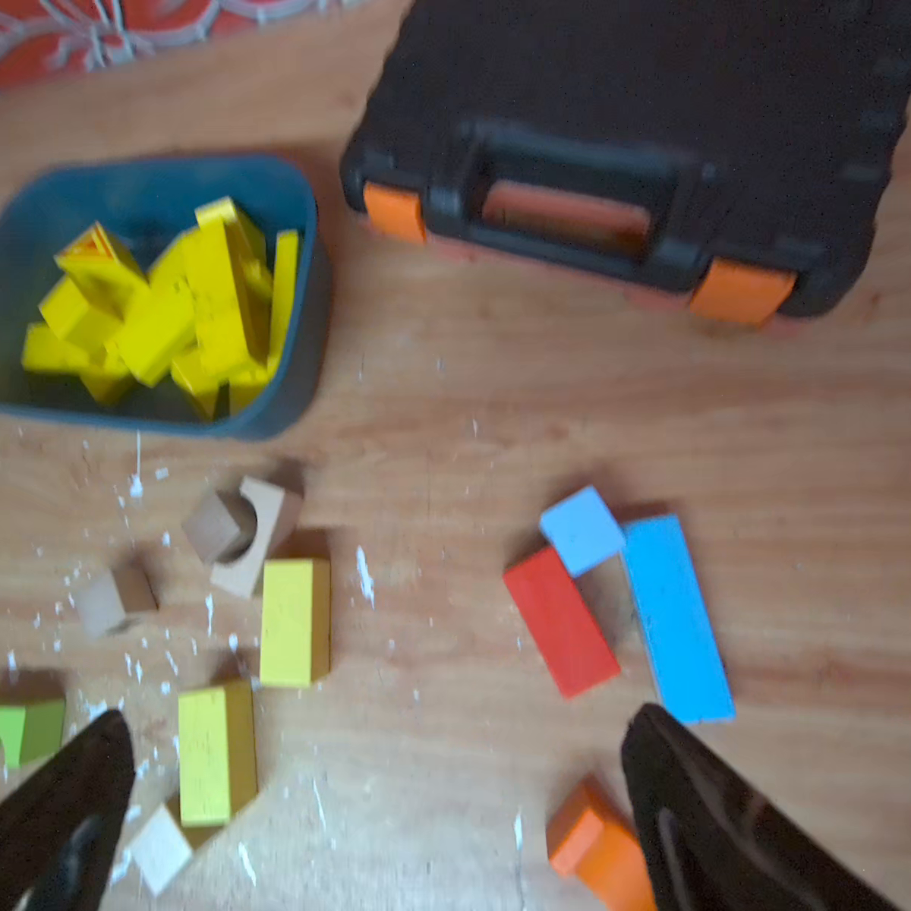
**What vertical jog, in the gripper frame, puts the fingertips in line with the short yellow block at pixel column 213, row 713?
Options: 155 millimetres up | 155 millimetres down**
155 millimetres down

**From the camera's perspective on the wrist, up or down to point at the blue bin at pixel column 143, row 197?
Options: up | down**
up

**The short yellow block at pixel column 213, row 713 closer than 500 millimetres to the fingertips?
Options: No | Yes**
Yes

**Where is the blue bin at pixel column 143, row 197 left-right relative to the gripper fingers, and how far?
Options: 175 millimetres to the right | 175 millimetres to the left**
175 millimetres to the left

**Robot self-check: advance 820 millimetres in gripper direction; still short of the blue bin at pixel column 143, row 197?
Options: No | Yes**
No

